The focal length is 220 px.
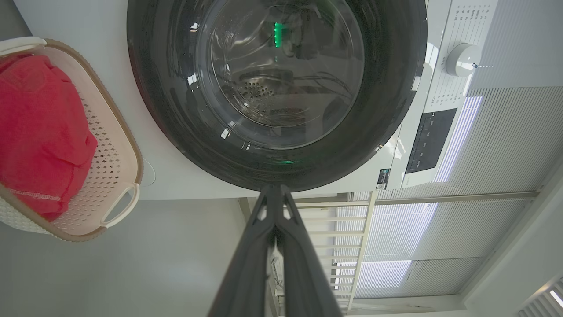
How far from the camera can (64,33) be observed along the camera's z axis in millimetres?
387

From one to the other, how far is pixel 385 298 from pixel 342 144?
10.020 feet

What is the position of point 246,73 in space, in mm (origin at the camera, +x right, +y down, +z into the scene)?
(-73, -191, 426)

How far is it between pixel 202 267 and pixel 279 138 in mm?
925

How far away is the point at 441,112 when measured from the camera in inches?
17.01

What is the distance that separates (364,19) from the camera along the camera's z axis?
1.059 ft

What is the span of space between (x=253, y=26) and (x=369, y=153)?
0.322 metres

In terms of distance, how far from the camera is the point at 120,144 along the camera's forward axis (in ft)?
1.473

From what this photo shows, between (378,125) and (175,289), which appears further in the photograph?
(175,289)

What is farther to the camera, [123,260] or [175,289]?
[175,289]

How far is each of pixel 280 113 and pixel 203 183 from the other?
0.250 meters

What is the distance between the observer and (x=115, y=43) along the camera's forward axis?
387 millimetres

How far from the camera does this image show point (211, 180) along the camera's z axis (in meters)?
0.514

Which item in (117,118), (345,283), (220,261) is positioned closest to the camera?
(117,118)

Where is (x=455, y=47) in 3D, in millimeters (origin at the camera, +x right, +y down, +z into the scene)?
(296, -208, 350)

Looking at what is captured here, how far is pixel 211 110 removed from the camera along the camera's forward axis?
0.439 m

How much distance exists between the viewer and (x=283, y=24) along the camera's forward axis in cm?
36.9
